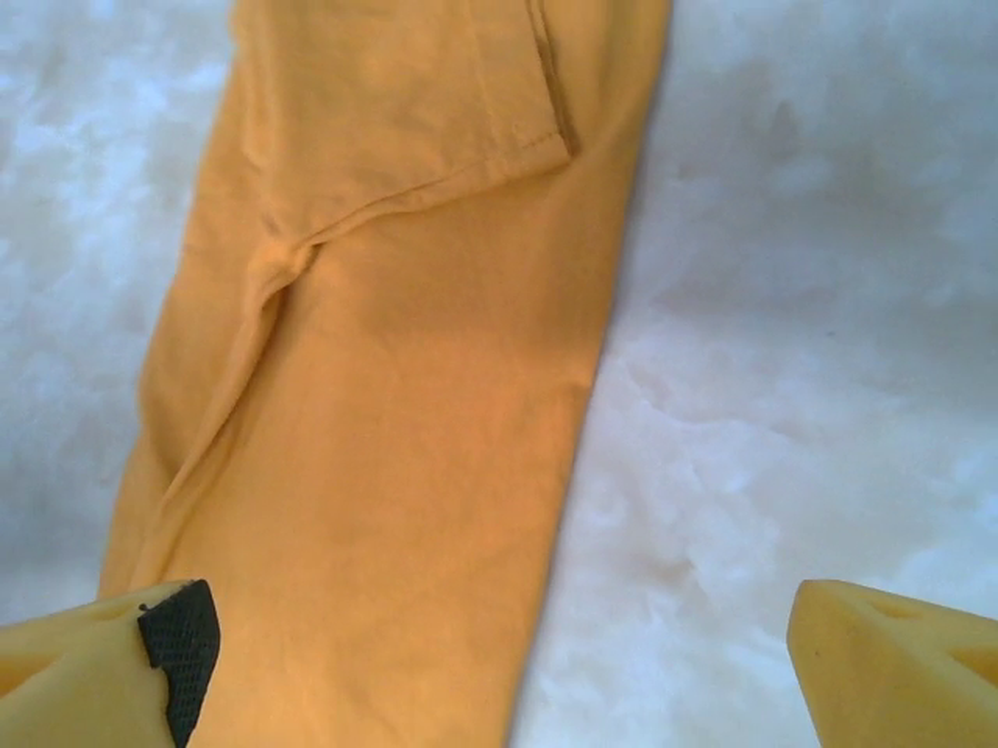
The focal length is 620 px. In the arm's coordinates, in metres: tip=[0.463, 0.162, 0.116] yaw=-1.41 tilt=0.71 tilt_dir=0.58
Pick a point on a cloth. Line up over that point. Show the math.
Cloth: at (368, 373)
Spot straight below the gripper: (613, 552)
Offset right in the picture: about -0.080 m
Offset up in the picture: about 0.059 m
Picture right, in the arm's axes = (cos(yaw), sin(yaw)) = (cos(-1.41), sin(-1.41)) = (0.160, -0.987)
Picture up, in the arm's axes = (-sin(yaw), cos(yaw)) = (0.987, 0.160)
Move = offset right * picture right + offset up * picture up = -0.080 * (0.160, -0.987) + 0.059 * (0.987, 0.160) = (0.045, 0.088) m
Goal = tip + move = (0.463, 0.162) + (0.045, 0.088) = (0.508, 0.250) m
Distance to move = sqrt(0.045^2 + 0.088^2) = 0.099 m
Lined up before moving (within 0.02 m)? 0.099 >= 0.02, so no
